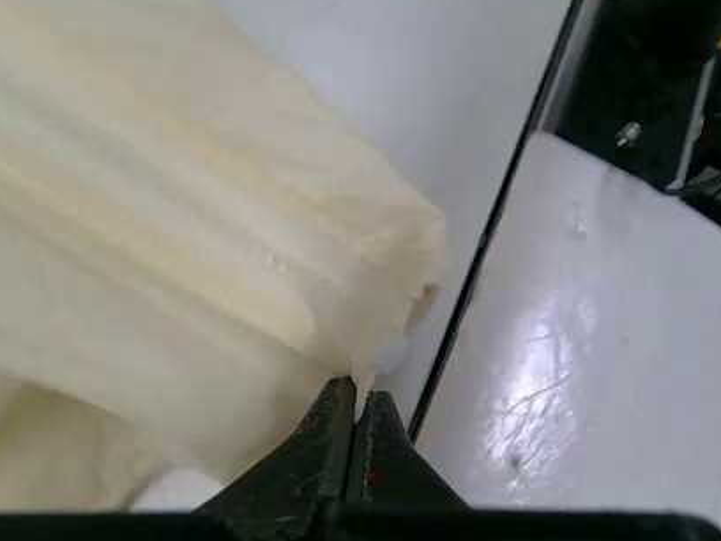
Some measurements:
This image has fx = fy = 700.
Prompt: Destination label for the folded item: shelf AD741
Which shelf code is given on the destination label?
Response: The destination label gives shelf code AD741.

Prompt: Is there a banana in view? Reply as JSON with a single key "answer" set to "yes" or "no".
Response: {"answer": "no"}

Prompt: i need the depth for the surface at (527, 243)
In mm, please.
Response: Approximately 351 mm.

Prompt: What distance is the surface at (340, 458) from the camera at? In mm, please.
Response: Looks like 101 mm.

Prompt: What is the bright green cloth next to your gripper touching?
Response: The cloth is cream, not green; it's touching your gripper's tips.

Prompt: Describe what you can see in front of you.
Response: A pale, cream-coloured cloth lies in folds across a white surface, with its edge at the tips of your dark gripper. A dark seam separates that surface from another shiny, scuffed white panel on the right. A dark area with some metal parts is visible in the upper right corner.

